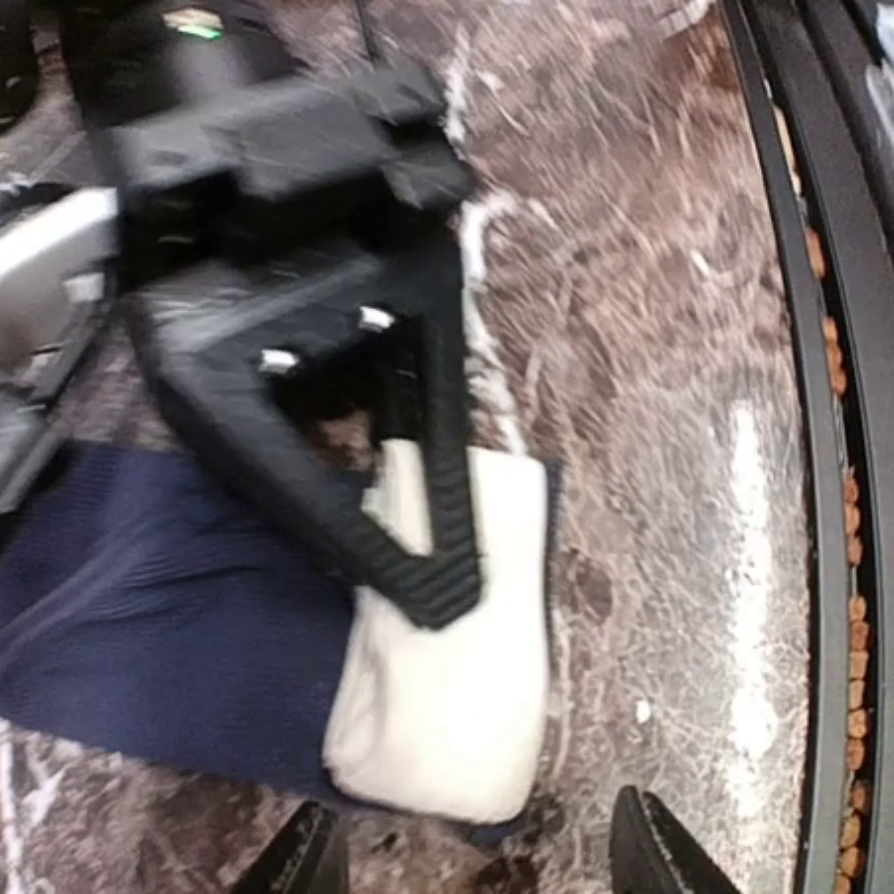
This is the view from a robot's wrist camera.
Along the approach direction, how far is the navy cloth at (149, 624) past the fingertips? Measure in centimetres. About 6.8 cm.
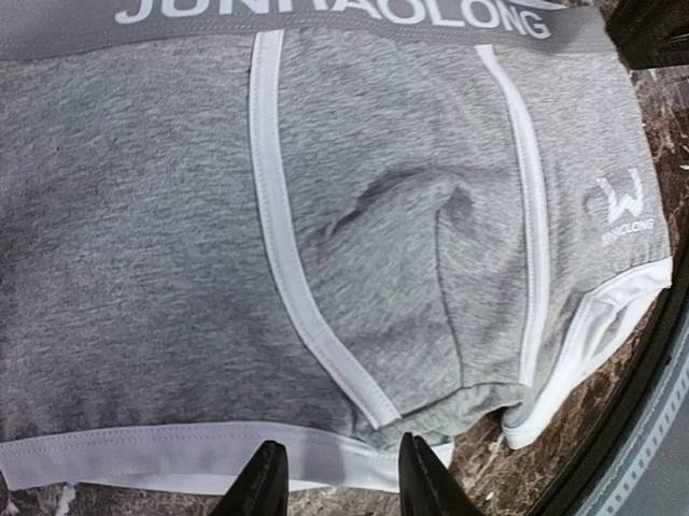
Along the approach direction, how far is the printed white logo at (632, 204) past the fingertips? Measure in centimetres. About 10.1 cm.
